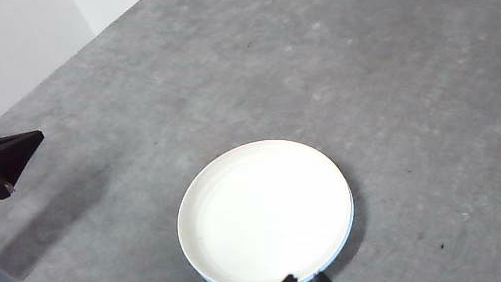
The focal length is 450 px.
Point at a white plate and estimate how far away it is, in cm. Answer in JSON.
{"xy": [268, 212], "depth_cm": 54.3}
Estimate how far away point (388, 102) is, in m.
0.63
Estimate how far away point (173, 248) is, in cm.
54.9
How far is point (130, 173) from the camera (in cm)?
64.2
